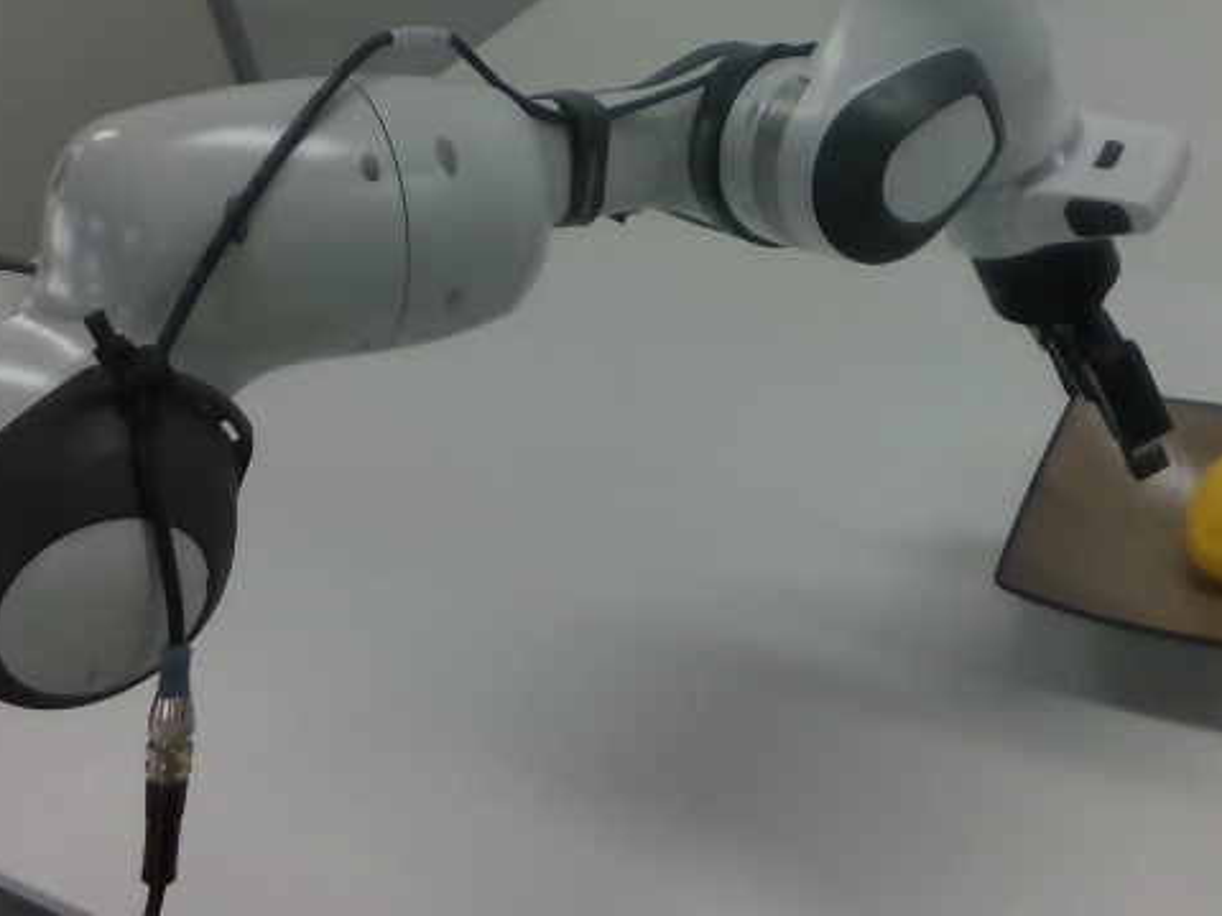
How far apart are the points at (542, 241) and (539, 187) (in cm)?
2.2
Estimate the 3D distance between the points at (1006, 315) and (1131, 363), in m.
0.073
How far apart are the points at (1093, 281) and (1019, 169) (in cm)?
8.9
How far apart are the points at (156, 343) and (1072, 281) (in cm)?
48.3
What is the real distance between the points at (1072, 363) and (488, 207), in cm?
40.5
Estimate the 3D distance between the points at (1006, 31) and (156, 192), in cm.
40.7
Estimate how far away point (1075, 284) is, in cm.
82.1
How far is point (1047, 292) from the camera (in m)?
0.823
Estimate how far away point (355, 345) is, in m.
0.590
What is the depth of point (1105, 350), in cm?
82.3
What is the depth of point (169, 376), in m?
0.522
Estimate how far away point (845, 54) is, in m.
0.720
